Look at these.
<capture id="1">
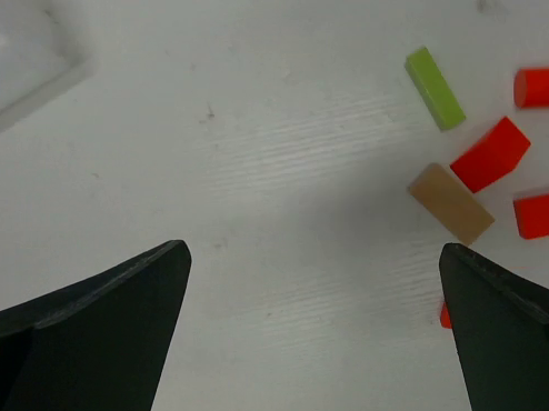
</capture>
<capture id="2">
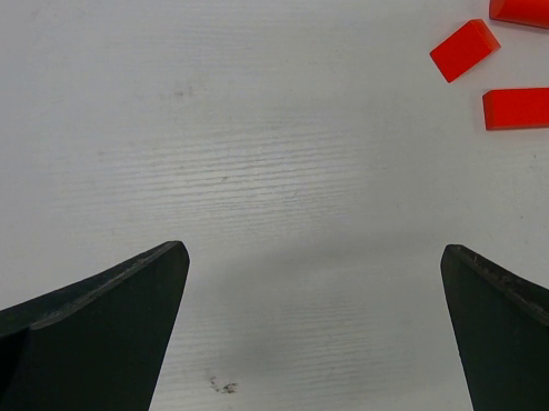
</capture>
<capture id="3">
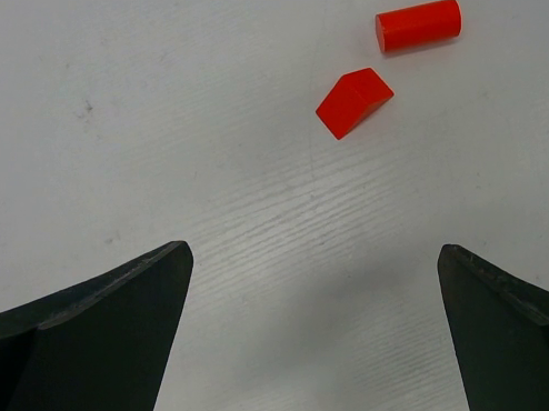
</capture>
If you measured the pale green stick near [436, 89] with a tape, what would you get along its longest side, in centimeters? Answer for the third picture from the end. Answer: 4.9
